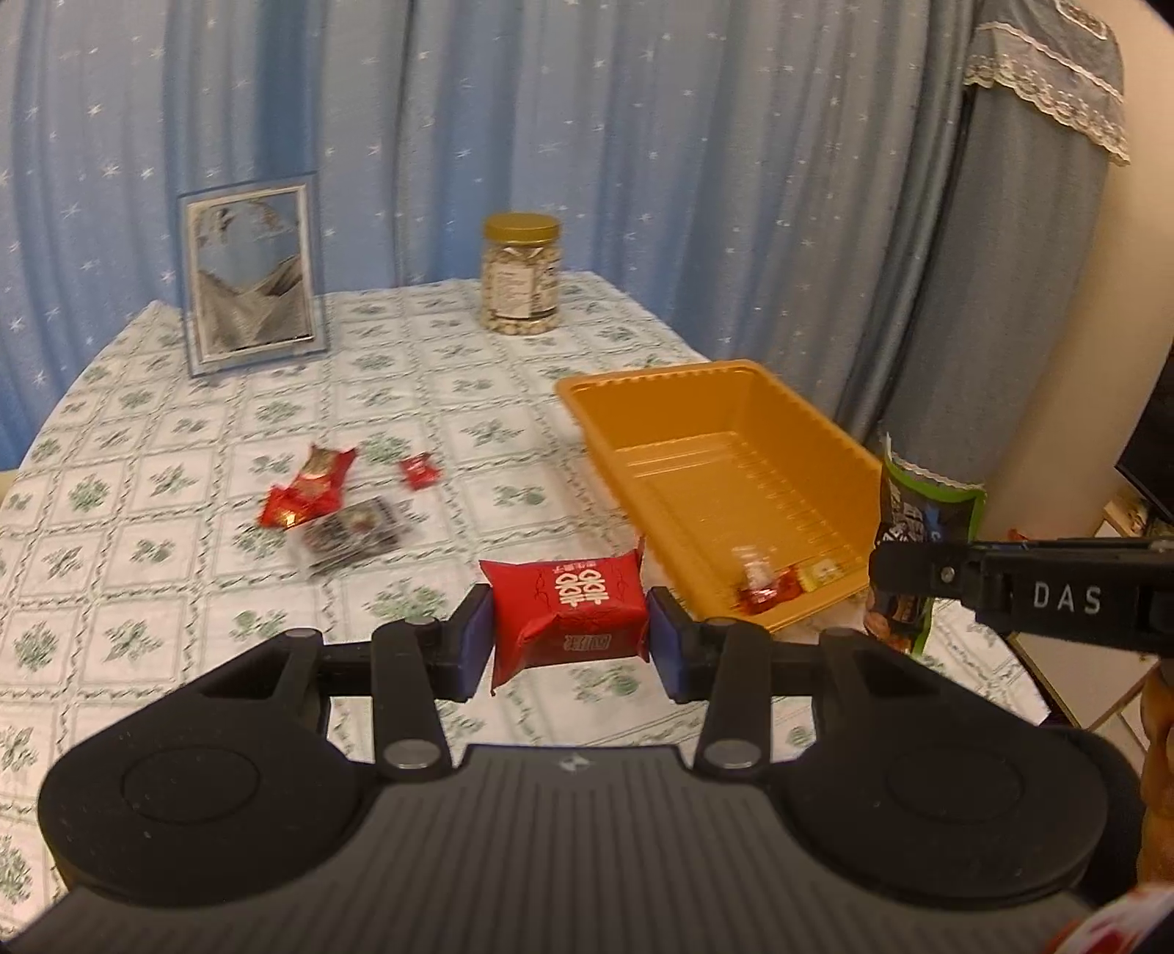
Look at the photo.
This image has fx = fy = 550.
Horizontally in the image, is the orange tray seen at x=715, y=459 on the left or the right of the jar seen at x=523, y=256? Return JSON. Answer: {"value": "right"}
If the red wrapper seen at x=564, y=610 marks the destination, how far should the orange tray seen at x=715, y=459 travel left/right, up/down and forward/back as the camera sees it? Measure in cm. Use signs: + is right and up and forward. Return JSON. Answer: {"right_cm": -13.1, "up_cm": -4.3, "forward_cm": -35.0}
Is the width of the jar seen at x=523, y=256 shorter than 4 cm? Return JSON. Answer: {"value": false}
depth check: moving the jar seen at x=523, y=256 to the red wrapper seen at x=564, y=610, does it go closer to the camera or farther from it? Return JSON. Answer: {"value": "closer"}
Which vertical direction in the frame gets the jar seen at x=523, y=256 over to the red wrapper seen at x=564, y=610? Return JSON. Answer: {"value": "down"}
